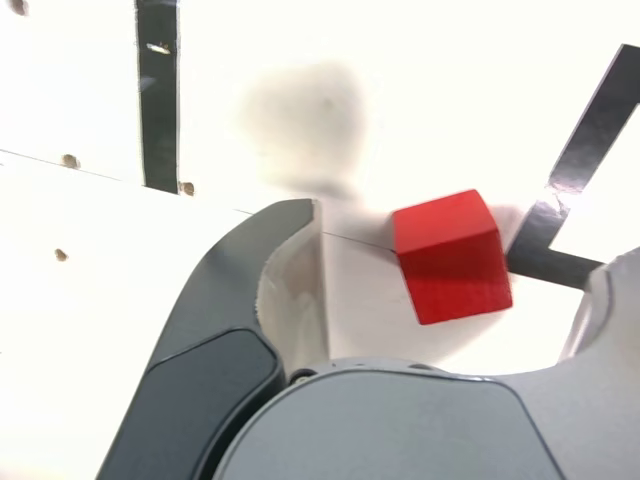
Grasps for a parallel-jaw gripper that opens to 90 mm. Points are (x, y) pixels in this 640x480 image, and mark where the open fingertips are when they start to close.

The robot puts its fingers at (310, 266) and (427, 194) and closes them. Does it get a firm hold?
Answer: No

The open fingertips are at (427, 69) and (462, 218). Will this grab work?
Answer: No

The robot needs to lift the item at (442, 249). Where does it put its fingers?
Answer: [[382, 260], [517, 227]]

